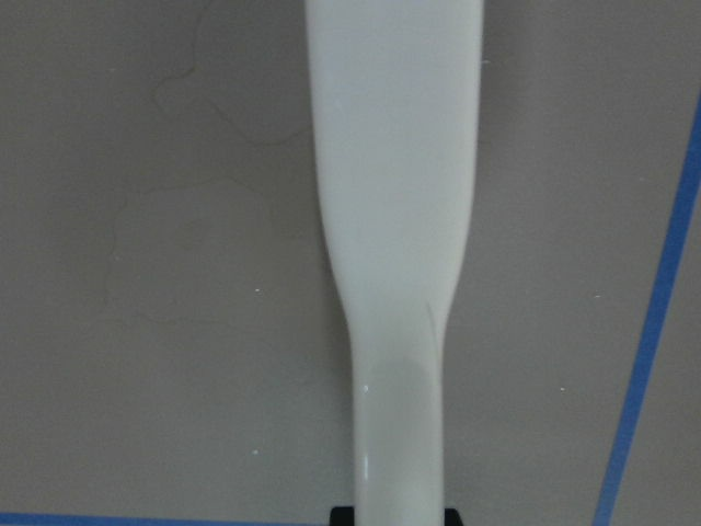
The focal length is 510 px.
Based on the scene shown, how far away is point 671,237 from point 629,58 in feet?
0.294

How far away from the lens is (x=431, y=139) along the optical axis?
0.164 m

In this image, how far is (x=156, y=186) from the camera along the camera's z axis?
24.3cm

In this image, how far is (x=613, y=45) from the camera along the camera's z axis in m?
0.218

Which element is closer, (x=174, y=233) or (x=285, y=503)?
(x=174, y=233)

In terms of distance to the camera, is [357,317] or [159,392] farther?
[159,392]

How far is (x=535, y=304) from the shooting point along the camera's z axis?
263mm

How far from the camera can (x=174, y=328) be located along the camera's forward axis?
10.63 inches

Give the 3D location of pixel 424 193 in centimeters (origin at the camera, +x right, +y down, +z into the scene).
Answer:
(2.4, -2.2, 16.6)

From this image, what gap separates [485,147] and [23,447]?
31.1cm

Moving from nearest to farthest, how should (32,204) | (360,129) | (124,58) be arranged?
(360,129)
(124,58)
(32,204)

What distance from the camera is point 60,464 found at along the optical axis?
11.93 inches

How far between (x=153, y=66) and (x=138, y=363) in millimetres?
155

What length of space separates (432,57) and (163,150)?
137 millimetres

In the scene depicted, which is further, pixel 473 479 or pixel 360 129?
pixel 473 479

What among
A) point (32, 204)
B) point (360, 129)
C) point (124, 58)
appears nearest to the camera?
point (360, 129)

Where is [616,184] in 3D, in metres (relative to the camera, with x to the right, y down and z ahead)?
(0.125, -0.036, 0.240)

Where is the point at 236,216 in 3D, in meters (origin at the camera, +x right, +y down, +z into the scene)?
(-0.057, -0.022, 0.248)

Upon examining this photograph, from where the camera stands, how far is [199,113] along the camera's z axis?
0.231 m

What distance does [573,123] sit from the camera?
0.230 meters

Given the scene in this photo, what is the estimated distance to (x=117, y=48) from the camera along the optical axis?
22.1 cm

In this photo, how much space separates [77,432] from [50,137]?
0.556 feet

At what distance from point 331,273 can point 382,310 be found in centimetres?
8.9
